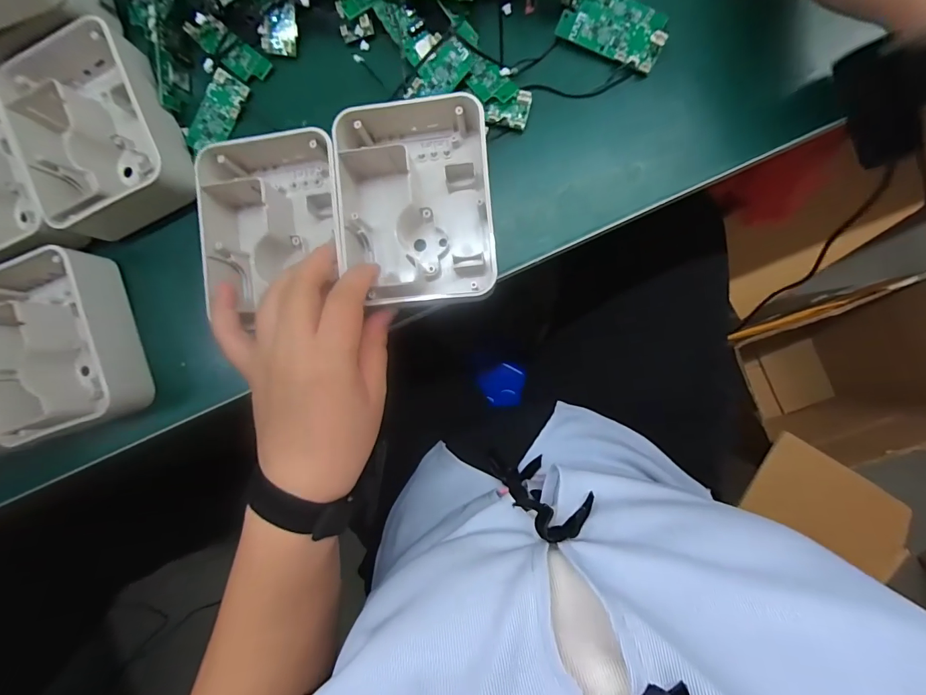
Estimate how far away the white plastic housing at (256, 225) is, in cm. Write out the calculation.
Endpoints: (250, 136), (249, 324)
Real size ~ 13.3 cm
Size in pixels = sqrt((250 - 249)**2 + (324 - 136)**2) = 188 px
Focal length ~ 400 px
Depth = focal length * real size / size in pixels = 400 * 13.3 / 188 = 28.3 cm
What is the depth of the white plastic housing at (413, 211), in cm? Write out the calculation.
Endpoints: (413, 99), (413, 302)
Real size ~ 14.1 cm
Size in pixels = 302 - 99 = 203 px
Depth = focal length * real size / size in pixels = 400 * 14.1 / 203 = 27.8 cm
